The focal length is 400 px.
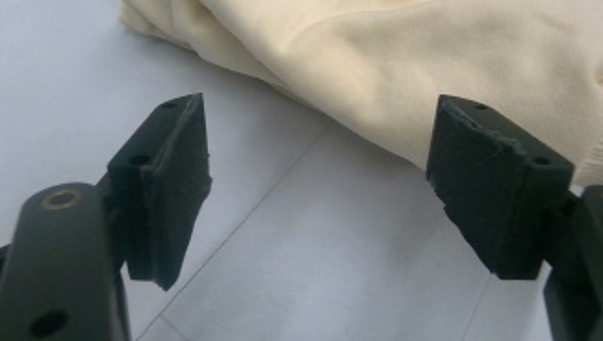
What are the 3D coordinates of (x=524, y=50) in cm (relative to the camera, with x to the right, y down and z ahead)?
(7.3, -3.9, 13.3)

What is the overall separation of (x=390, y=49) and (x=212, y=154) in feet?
0.268

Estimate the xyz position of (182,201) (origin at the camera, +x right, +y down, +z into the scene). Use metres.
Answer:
(-0.027, 0.007, 0.092)

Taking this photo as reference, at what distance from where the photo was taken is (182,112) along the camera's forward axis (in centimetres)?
9.9

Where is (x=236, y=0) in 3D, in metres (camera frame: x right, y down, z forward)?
(-0.023, -0.060, 0.140)

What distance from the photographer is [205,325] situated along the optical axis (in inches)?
5.44

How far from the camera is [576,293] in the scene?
0.071 metres

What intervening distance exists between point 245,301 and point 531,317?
0.383 feet

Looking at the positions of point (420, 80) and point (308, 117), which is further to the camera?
point (308, 117)

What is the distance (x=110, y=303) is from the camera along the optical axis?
5.4 centimetres

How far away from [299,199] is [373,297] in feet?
0.157

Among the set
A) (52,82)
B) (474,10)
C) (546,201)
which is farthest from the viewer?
(52,82)

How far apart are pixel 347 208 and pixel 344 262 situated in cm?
2.3

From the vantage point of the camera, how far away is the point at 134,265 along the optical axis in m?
0.083

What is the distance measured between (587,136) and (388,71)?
68 millimetres

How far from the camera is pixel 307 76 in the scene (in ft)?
0.459

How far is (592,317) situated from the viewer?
67 mm

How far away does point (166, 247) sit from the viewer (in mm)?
83

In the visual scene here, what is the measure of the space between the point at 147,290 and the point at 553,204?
124mm

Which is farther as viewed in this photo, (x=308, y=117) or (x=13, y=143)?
(x=308, y=117)

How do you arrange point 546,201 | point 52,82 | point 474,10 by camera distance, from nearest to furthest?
point 546,201 → point 474,10 → point 52,82

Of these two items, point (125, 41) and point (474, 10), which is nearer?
point (474, 10)

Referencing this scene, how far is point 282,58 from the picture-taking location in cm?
14.0
